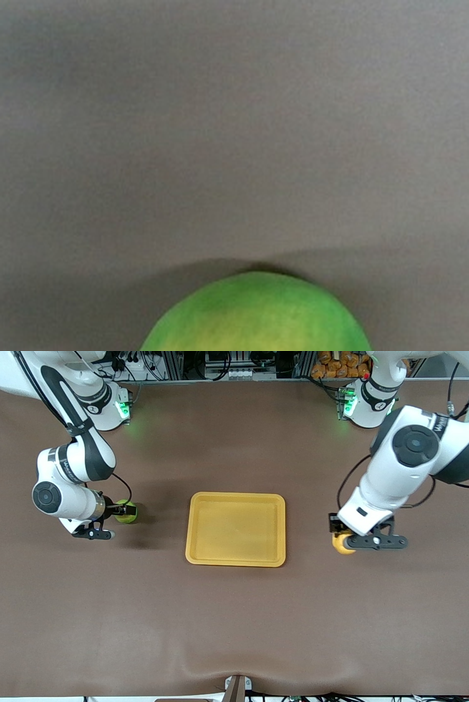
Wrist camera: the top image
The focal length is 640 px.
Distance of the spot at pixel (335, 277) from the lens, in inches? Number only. 8.5
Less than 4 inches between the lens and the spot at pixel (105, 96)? No
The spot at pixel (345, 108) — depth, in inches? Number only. 7.7
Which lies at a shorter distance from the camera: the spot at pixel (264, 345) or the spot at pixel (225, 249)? spot at pixel (264, 345)
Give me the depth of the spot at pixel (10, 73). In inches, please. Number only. 7.9
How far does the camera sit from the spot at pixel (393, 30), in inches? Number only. 7.3
